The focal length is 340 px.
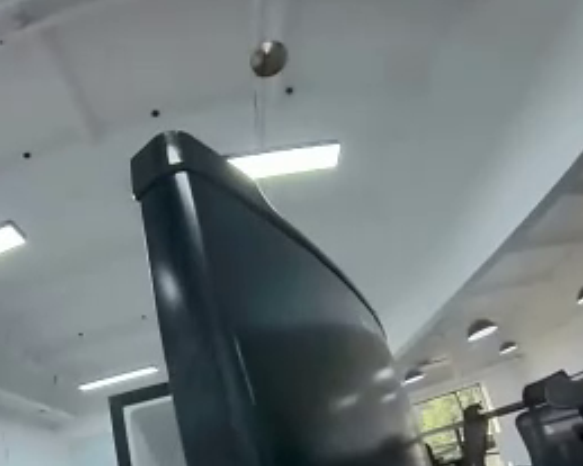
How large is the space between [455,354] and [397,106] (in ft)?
13.142

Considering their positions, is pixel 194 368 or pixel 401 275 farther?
pixel 401 275

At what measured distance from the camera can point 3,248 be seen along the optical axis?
2.013 meters

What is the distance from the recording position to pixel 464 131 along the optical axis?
2955mm

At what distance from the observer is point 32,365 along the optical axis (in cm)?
405.2

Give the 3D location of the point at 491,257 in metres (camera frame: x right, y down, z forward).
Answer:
(1.757, 0.118, 2.894)

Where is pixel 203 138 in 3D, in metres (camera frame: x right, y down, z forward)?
(-0.755, -0.865, 3.133)

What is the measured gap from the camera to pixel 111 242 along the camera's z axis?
3614mm

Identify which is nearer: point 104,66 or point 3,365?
point 104,66

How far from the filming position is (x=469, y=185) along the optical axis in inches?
119.61

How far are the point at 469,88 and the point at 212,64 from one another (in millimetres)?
1983

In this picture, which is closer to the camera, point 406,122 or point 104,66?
point 104,66

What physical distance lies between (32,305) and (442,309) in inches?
201.83

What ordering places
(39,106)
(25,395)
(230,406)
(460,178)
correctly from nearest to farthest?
(230,406)
(39,106)
(460,178)
(25,395)

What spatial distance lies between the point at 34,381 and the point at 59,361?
70.1 centimetres

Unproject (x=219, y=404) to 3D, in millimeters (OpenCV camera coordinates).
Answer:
(-22, 51, 92)

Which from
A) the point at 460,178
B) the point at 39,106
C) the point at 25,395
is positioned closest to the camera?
the point at 39,106

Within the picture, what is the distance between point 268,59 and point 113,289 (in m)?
3.627

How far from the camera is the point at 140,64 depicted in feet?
8.088

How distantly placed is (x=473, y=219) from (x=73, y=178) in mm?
3590

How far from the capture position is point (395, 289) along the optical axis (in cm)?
449.2

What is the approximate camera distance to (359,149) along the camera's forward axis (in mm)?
3720

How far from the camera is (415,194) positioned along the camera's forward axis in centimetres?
380.1
